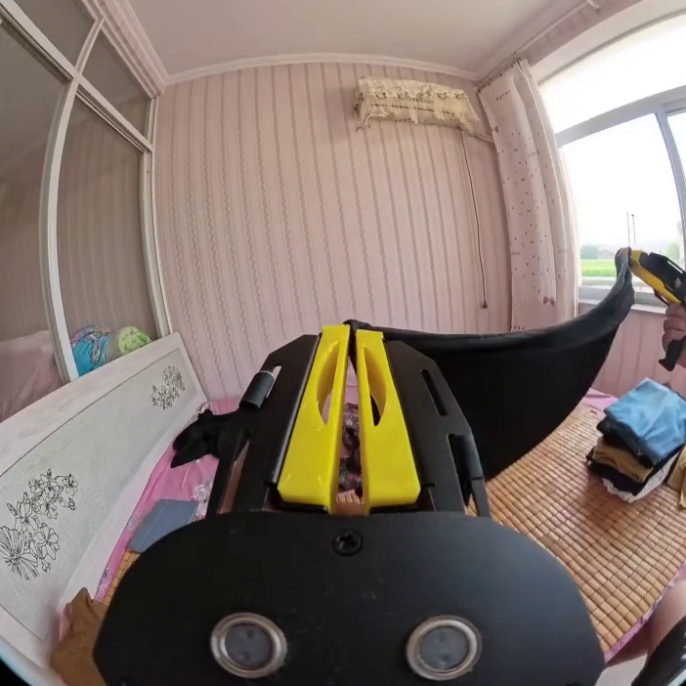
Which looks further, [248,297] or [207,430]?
[248,297]

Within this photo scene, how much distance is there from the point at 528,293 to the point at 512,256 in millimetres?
344

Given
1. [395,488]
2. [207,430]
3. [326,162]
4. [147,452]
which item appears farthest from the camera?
[326,162]

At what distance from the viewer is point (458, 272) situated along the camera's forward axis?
1948 millimetres

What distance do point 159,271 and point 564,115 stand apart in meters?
3.339

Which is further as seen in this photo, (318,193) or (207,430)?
(318,193)

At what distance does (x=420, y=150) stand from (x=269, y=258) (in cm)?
138.5

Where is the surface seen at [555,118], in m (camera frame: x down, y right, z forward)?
(-1.856, 1.764, 1.361)

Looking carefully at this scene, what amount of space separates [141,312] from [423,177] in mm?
2194

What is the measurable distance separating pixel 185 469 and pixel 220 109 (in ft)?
7.243

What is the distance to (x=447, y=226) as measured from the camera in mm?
1854

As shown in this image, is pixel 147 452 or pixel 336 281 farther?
pixel 336 281

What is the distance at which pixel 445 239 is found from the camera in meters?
1.875

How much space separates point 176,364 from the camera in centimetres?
153.9

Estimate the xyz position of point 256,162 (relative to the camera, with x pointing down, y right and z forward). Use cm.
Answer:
(-117.3, -59.0, 153.1)

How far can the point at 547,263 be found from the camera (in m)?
1.547

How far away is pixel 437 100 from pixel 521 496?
247.5cm

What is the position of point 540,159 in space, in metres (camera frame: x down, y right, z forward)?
(-1.353, 1.470, 1.429)

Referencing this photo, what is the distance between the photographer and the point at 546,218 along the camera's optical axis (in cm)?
153.3

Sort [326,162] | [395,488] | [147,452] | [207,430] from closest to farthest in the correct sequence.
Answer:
1. [395,488]
2. [147,452]
3. [207,430]
4. [326,162]

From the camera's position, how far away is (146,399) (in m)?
1.143

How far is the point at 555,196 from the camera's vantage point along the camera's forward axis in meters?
1.414

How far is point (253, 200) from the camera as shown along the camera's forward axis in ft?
5.219
